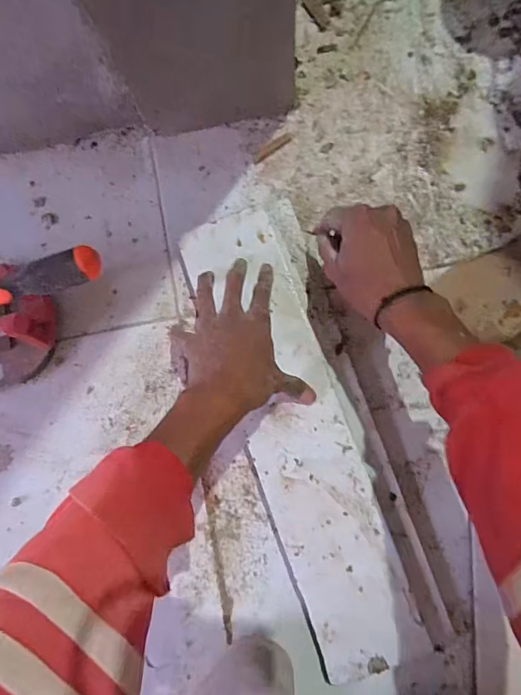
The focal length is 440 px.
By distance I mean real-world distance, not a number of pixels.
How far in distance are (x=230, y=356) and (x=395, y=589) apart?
28.8 cm

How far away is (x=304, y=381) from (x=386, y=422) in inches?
4.08

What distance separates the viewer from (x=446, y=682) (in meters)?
0.441

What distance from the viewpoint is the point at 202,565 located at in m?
0.473

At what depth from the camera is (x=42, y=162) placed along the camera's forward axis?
55.8cm

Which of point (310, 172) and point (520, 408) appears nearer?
point (520, 408)

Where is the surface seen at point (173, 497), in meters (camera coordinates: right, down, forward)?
(-0.058, 0.101, 0.294)

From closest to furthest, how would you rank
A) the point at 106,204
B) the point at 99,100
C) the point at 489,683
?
the point at 489,683
the point at 99,100
the point at 106,204

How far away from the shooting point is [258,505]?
47.8cm

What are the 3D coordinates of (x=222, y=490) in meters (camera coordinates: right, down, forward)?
(-0.041, 0.157, 0.483)

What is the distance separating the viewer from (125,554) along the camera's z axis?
0.855ft

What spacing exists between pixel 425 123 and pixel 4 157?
0.529 m

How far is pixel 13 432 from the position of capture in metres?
0.506

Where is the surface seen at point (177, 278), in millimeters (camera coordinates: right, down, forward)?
(-99, -82, 524)

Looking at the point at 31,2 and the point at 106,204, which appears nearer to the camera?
the point at 31,2

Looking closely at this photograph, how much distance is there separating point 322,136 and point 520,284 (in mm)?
289

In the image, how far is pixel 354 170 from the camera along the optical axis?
0.529 metres

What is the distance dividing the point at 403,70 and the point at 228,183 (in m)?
0.260

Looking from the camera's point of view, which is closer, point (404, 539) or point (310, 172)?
point (404, 539)

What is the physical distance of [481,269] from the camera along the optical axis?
491mm

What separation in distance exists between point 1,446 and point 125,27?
0.454m

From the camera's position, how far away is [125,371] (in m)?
0.511

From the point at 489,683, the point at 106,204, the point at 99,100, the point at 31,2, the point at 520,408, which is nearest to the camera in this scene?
the point at 520,408
